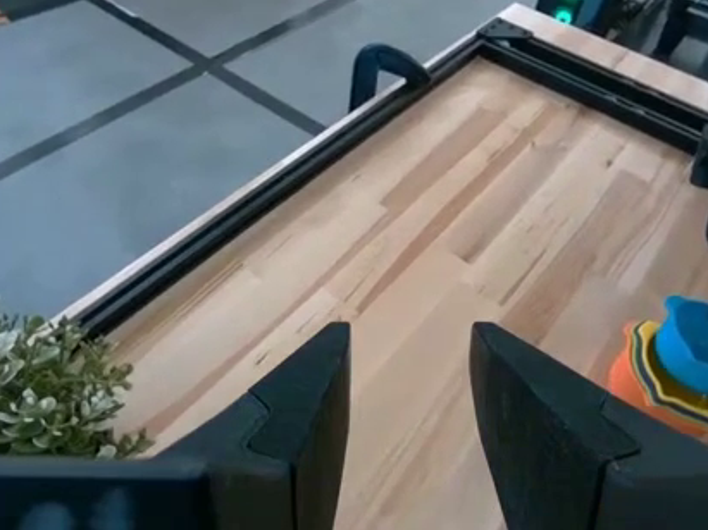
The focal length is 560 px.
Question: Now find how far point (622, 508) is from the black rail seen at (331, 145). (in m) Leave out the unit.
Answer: 0.57

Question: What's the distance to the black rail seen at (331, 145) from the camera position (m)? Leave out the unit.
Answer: 0.60

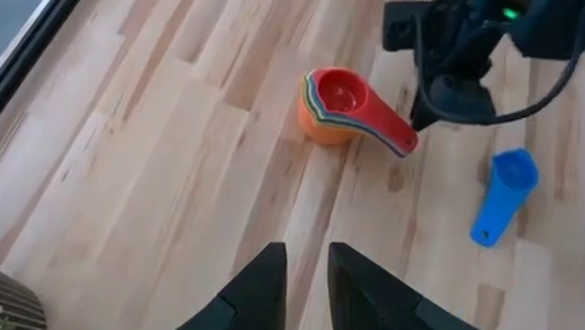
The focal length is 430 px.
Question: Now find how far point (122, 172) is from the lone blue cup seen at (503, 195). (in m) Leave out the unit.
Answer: 0.45

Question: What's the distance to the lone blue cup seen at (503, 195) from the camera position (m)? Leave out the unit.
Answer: 0.51

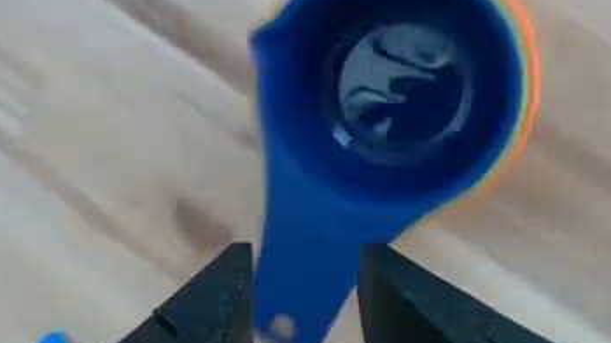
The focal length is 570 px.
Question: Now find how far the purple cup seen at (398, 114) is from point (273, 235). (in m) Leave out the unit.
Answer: 0.06

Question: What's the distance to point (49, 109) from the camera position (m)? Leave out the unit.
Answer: 0.28

